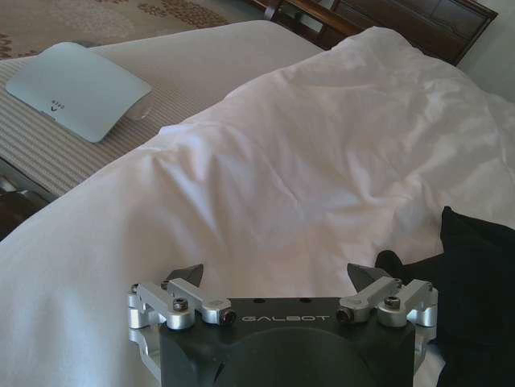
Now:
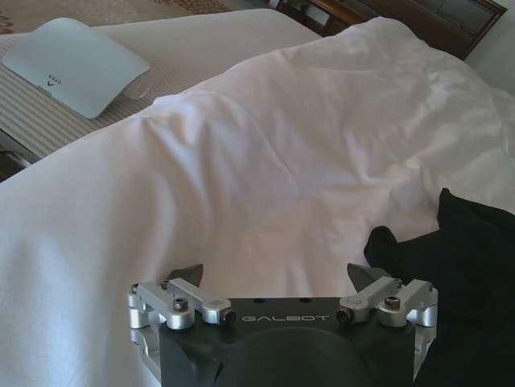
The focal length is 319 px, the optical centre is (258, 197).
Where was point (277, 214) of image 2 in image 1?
[285, 241]
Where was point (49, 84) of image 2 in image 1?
[52, 109]
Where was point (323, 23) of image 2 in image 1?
[317, 30]
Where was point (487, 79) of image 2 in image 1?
[480, 81]
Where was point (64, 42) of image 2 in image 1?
[66, 67]
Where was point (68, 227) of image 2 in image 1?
[90, 279]
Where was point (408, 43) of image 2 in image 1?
[403, 52]
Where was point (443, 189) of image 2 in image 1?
[445, 207]
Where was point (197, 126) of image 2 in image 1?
[205, 161]
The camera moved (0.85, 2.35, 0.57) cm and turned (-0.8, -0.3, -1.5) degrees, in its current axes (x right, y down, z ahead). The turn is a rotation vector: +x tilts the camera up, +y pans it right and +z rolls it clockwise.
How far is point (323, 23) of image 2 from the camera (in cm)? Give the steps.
In image 1: (317, 30)
Lens distortion: small
With the camera's turn undone = (317, 30) rotated by (0.8, 0.3, 1.5) degrees = (324, 26)
Disparity in y = 26 - 23 = 3 px, too small to triangulate
Depth by eye: about 310.6 cm
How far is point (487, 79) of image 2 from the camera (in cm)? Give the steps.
In image 1: (480, 81)
Lens distortion: small
With the camera's turn undone = (480, 81) rotated by (0.8, 0.3, 1.5) degrees = (487, 81)
Disparity in y = 81 - 79 = 2 px, too small to triangulate
Depth by eye: about 280.4 cm
